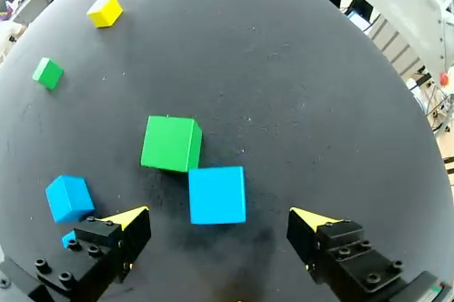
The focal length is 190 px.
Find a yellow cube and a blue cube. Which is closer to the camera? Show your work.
Yellow cube: pixel (105, 11), depth: about 15.9 cm
Blue cube: pixel (216, 188), depth: about 10.0 cm
Comparison: 10.0 < 15.9
Closer to the camera: blue cube
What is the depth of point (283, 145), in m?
0.131
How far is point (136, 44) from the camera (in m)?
0.168
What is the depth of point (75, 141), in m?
0.150
